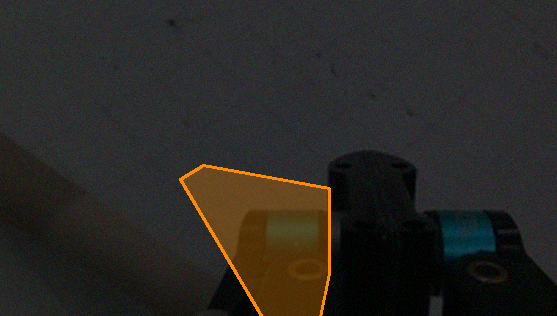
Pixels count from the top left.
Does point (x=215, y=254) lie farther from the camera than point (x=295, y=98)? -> No
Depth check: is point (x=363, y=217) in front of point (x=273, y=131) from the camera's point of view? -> Yes
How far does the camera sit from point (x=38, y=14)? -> In this image, the depth of point (x=38, y=14) is roughly 6.7 in.
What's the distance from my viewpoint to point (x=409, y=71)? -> The distance from the camera to point (x=409, y=71) comes out to 6.9 in.
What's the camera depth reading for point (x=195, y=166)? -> Point (x=195, y=166) lies at roughly 5.7 in from the camera.
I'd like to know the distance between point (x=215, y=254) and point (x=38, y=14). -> Point (x=215, y=254) and point (x=38, y=14) sit about 4.2 in from each other.
